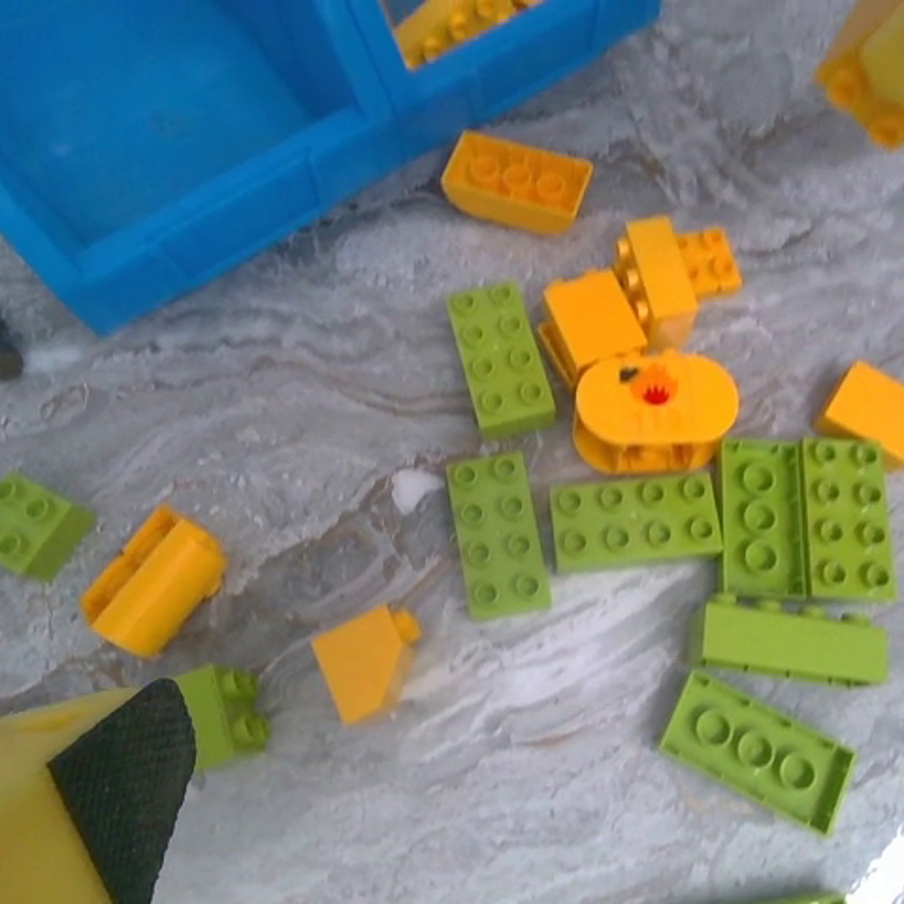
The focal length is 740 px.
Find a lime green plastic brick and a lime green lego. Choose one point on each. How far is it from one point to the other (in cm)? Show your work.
Lime green plastic brick: pixel (722, 733), depth ≈ 26.6 cm
Lime green lego: pixel (27, 528), depth ≈ 28.2 cm
Offset across the image ≈ 27.3 cm
Depth offset = 28.2 − 26.6 = 1.6 cm
Total distance = √(offset across the image² + depth offset²) = √(27.3² + 1.6²) = 27.3 cm
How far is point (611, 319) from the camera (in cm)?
30.2
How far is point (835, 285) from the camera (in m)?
0.34
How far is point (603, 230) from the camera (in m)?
0.35
